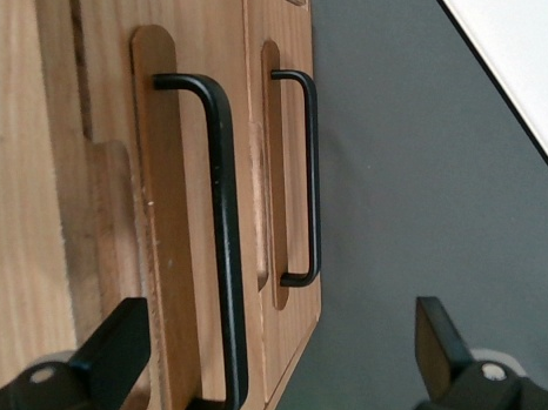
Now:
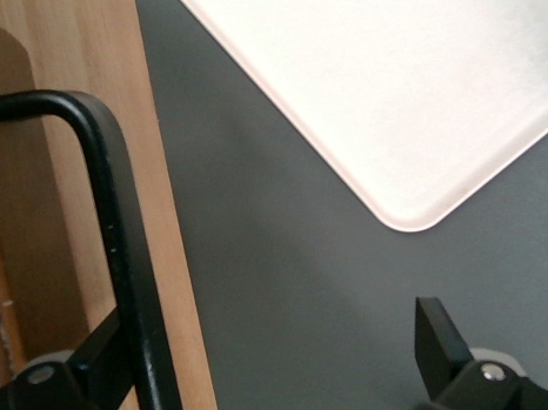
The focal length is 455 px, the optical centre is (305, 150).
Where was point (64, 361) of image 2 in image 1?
on the gripper
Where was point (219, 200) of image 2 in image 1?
[419, 158]
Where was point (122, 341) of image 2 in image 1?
on the gripper
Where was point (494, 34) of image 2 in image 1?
out of view
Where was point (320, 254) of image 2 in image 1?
[507, 223]
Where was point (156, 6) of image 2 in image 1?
out of view
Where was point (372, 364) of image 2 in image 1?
[536, 331]
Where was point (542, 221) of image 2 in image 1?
out of view
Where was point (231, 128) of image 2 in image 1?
[444, 95]
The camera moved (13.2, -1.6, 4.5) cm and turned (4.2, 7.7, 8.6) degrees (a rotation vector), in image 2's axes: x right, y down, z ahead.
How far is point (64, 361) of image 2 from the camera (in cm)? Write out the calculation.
In image 1: it moves with the camera, so can't triangulate
Depth ≈ 11.0 cm
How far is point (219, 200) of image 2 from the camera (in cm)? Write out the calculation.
In image 1: (419, 158)
Lens distortion: small
Corrected for the turn = (419, 158) rotated by (-4.2, -7.7, -8.6) degrees = (359, 179)
Disparity in x = 359 - 219 = 140 px
Pixels from centre = 359 - 305 = 54 px
Depth = (focal length · move right - pixels from centre · move ahead) / disparity = (455 · 13.2 - 54 · 4.5) / 140 = (6006 - 243) / 140 = 5763 / 140 = 41.2 cm
